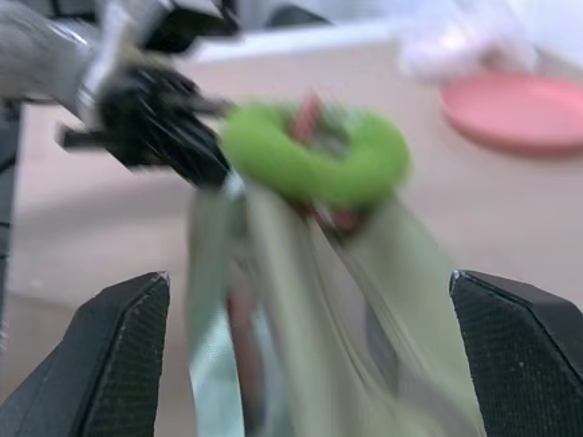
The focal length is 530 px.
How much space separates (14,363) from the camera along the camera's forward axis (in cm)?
33.5

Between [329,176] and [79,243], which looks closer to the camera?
[329,176]

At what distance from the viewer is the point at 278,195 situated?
21.0 cm

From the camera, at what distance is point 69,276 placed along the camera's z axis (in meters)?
0.404

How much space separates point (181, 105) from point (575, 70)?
63.5 centimetres

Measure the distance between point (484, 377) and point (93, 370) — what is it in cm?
6.4

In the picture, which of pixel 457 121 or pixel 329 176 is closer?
pixel 329 176

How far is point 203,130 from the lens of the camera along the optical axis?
0.317 metres

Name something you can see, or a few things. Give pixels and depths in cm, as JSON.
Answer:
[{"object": "keychain", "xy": [315, 157], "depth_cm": 21.0}]

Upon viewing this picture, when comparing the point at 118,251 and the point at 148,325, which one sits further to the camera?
the point at 118,251

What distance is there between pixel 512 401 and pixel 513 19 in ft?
2.694

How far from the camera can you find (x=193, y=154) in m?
0.309

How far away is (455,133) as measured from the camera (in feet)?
1.989

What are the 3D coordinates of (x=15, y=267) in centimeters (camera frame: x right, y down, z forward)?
(-22.2, 3.9, 41.3)

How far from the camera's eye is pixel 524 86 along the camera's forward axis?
696 mm

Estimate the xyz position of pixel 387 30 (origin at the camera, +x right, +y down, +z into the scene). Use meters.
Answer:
(0.160, -0.314, 0.901)

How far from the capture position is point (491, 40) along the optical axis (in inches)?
29.15

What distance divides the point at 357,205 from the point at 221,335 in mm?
94
